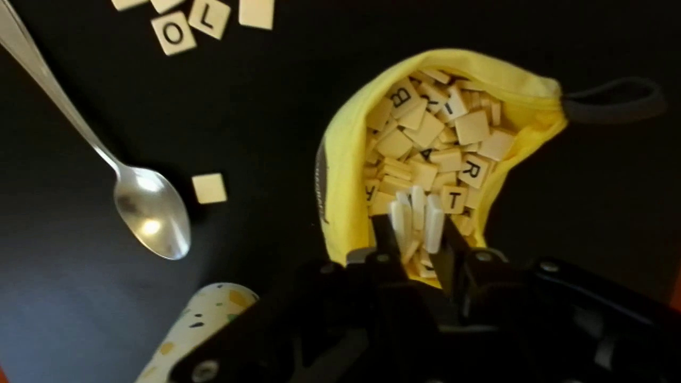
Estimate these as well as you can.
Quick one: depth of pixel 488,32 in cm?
Close to 23.8 cm.
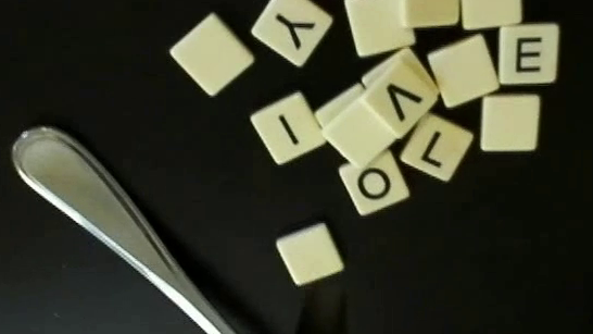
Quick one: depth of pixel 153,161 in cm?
Close to 27.3 cm.
